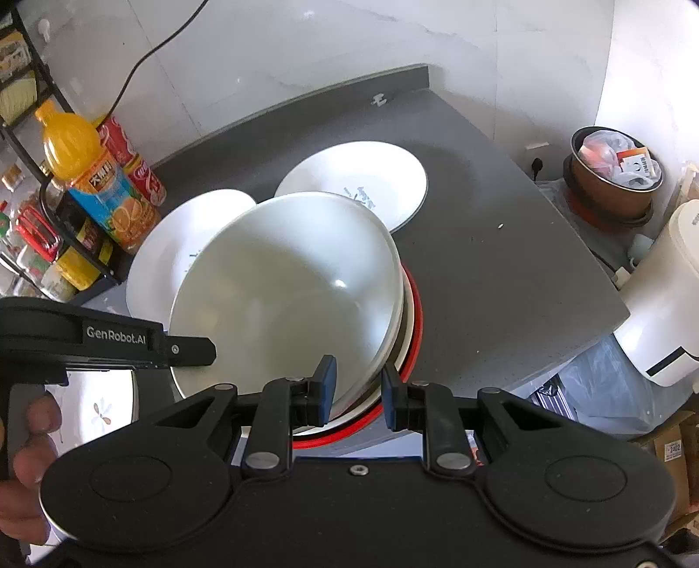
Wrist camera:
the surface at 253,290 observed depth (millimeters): 210
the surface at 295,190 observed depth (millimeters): 376
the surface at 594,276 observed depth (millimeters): 267
